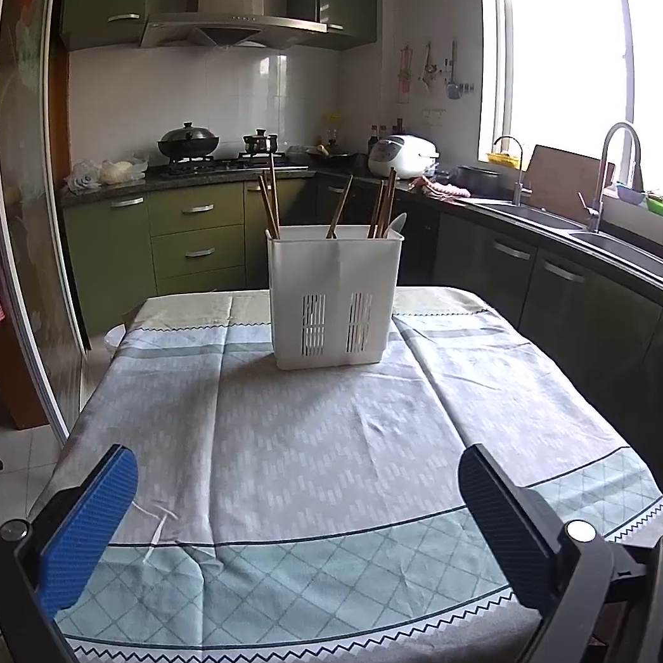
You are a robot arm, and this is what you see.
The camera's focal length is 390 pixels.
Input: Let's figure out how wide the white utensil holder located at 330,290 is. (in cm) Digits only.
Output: 13.8
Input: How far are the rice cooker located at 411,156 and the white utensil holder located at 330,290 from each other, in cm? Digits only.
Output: 147.6
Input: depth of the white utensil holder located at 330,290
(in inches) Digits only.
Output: 16.3
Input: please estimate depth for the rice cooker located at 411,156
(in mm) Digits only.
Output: 1569
